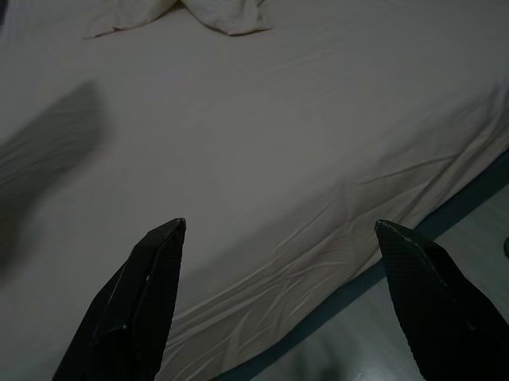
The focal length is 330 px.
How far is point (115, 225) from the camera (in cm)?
34.0
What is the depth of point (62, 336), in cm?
27.8
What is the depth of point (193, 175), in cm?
36.6
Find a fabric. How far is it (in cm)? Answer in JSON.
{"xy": [328, 123], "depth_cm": 38.0}
